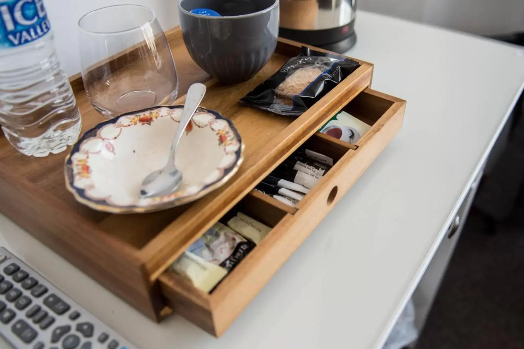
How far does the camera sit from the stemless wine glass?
51.7 cm

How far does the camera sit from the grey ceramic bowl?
53.2 cm

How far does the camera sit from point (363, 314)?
45.0 cm

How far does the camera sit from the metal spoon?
46.2 cm

